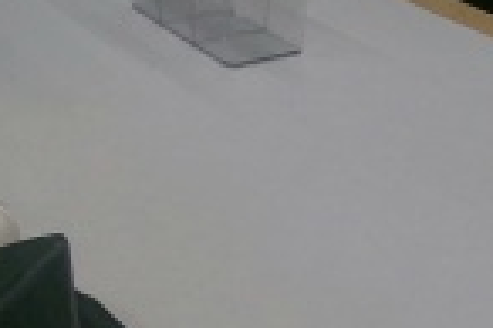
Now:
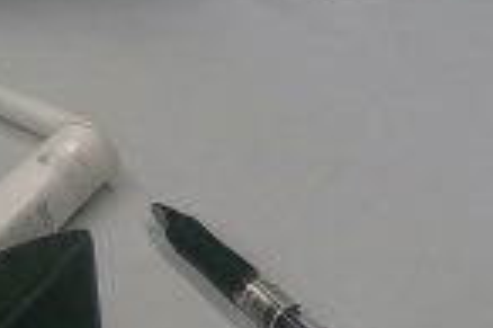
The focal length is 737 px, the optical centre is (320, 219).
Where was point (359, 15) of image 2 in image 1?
[259, 99]
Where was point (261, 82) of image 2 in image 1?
[163, 162]
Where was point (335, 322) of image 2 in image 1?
out of view
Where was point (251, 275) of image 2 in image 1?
out of view
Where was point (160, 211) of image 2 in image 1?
hidden
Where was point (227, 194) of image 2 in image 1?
[127, 273]
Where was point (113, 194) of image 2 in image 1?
hidden
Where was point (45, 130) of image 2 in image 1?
out of view
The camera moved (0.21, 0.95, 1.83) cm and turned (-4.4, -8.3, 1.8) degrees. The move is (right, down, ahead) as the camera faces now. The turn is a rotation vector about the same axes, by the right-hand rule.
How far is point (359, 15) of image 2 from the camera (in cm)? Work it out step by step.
In image 1: (259, 99)
Lens distortion: small
Without the rotation = (259, 99) rotated by (4.4, 8.3, -1.8) degrees = (361, 41)
Disparity in y = 41 - 15 = 26 px
Pixels from centre = 41 - 219 = -178 px
Depth = (focal length * move down - pixels from centre * move ahead) / disparity = (737 * 0.95 - (-178) * 1.83) / 26 = (700.15 - (-325.74)) / 26 = 1025.89 / 26 = 39.5 cm
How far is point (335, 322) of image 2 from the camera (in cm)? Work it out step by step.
In image 1: out of view, so can't triangulate
Estimated depth ≈ 21.8 cm
